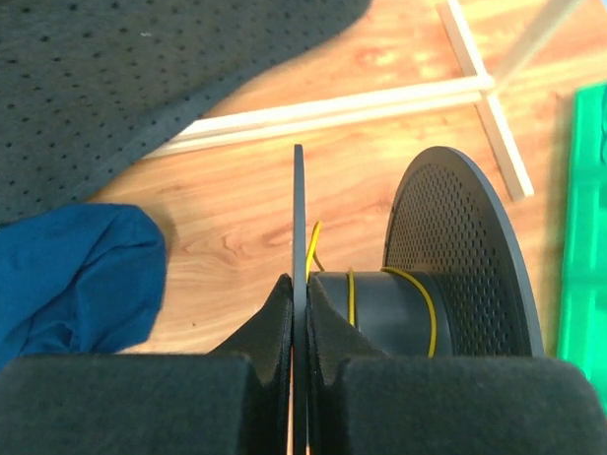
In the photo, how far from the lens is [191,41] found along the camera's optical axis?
325 mm

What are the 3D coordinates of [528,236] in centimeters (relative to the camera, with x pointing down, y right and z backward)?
(1.1, 25.4, -47.7)

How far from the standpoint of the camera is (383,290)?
18.9cm

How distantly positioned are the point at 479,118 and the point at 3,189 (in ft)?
1.619

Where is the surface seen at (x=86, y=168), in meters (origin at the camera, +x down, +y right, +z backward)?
(-0.053, -0.196, -0.380)

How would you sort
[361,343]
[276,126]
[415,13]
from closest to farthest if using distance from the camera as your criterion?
[361,343] < [276,126] < [415,13]

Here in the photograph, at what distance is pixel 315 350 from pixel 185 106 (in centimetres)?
38.7

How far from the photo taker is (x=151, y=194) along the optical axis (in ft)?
1.472

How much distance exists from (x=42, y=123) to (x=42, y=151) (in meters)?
0.029

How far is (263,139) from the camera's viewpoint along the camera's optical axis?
47.9cm

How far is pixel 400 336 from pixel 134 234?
0.273 m

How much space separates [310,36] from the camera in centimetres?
45.1

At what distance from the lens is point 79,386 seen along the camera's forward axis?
0.032 meters

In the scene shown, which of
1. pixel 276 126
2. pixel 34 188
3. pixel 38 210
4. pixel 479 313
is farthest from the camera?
pixel 276 126

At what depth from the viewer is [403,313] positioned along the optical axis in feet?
0.599

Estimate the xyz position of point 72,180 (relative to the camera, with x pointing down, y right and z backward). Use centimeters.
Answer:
(-4.2, -20.6, -37.6)

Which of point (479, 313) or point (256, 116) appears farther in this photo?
point (256, 116)

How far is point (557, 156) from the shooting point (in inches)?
20.16

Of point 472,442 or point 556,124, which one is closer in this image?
point 472,442

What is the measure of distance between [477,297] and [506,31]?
21.10 inches

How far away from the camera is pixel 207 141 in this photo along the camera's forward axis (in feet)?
1.487

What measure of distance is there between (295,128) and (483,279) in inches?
13.88

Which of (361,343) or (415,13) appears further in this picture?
(415,13)
